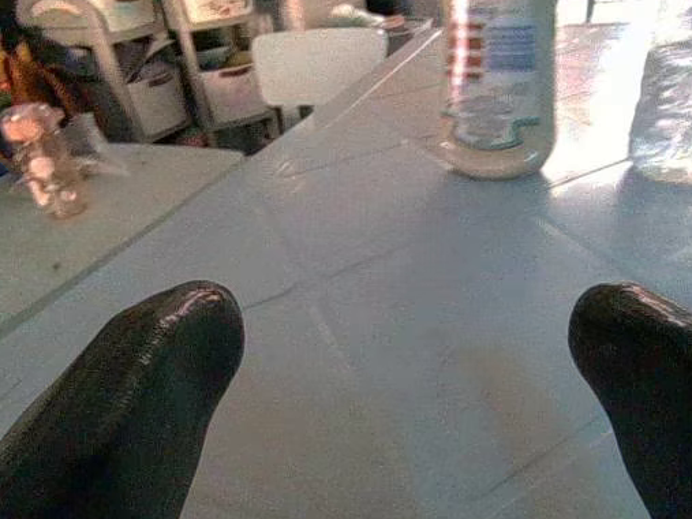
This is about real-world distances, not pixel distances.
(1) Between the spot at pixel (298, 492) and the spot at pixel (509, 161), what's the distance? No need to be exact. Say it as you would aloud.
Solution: Twenty centimetres
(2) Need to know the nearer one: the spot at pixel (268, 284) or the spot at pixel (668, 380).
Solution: The spot at pixel (668, 380)
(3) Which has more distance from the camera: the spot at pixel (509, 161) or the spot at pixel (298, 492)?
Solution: The spot at pixel (509, 161)
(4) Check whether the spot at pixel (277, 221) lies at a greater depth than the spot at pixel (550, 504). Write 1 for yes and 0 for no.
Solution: 1
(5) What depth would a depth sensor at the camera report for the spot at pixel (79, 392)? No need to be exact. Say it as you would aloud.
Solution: Seven centimetres
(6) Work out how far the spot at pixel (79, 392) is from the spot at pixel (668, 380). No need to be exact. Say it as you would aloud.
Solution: Eight centimetres
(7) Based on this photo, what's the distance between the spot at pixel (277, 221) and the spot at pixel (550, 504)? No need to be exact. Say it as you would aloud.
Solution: Eighteen centimetres
